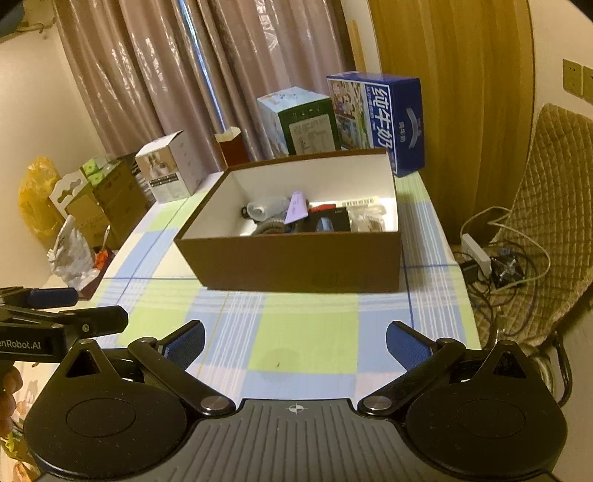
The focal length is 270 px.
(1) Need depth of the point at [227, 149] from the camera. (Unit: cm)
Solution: around 67.3 centimeters
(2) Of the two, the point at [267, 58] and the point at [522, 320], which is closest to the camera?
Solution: the point at [522, 320]
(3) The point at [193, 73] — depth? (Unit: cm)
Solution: around 127.7 centimeters
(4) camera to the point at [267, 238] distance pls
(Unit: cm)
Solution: around 36.4 centimeters
